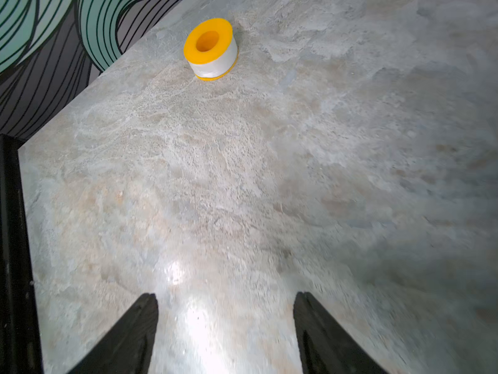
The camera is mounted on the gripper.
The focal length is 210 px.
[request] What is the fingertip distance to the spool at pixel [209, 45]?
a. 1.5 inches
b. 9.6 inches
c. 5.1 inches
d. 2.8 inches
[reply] b
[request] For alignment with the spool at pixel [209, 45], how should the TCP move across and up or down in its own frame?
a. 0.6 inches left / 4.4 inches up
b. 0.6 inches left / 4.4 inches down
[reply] a
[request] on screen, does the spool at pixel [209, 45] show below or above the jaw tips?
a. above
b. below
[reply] a
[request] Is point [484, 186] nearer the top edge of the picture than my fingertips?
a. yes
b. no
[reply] a
